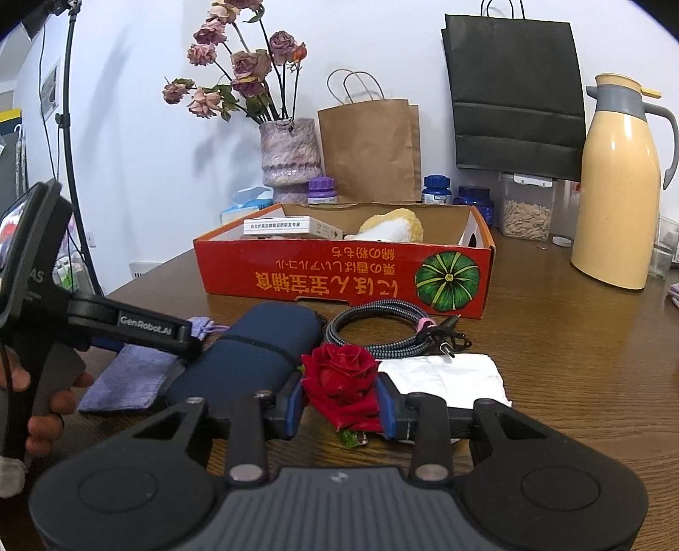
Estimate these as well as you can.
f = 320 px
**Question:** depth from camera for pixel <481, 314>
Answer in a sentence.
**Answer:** Along the camera's viewing axis, pixel <481, 314> is 27.6cm out.

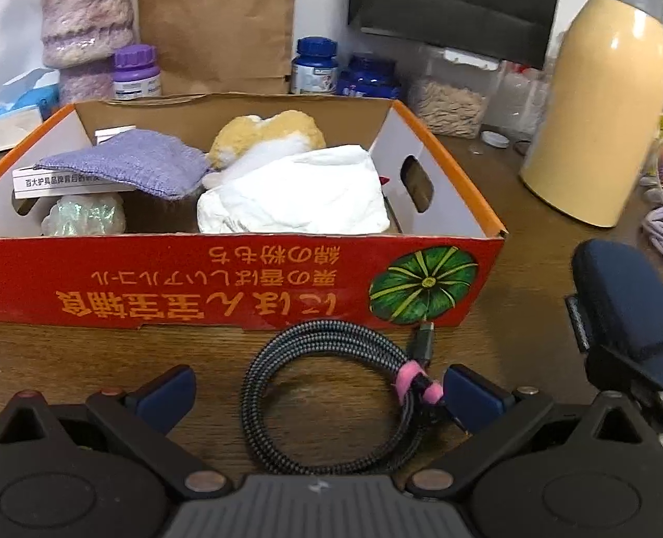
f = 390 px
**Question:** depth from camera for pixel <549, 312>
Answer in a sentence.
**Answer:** Along the camera's viewing axis, pixel <549, 312> is 25.1cm out.

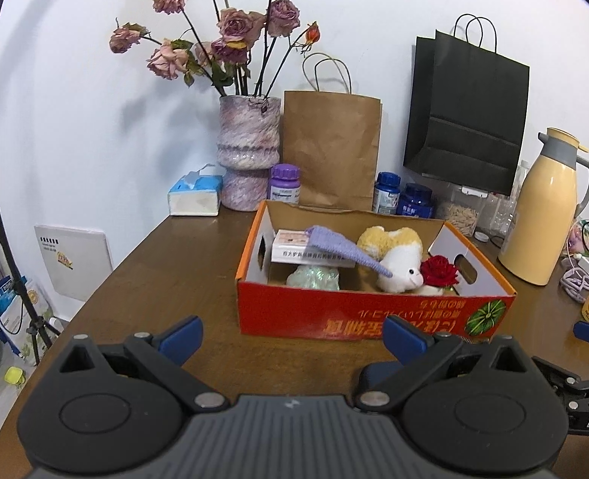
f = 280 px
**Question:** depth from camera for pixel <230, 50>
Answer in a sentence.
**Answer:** Along the camera's viewing axis, pixel <230, 50> is 37.3cm out.

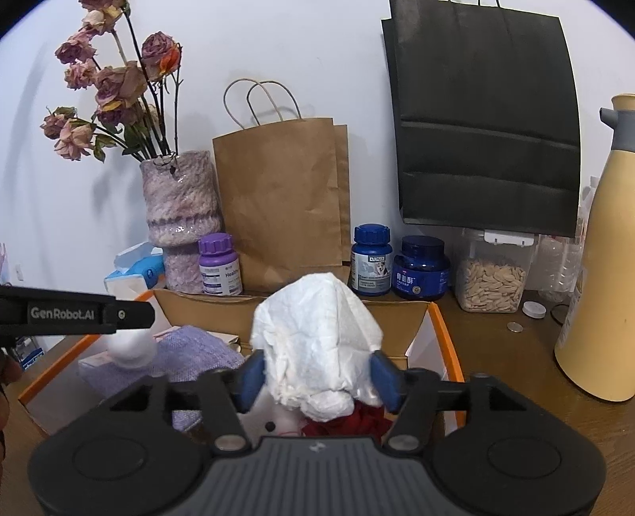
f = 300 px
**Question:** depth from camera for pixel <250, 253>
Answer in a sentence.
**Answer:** Along the camera's viewing axis, pixel <250, 253> is 46.5cm out.

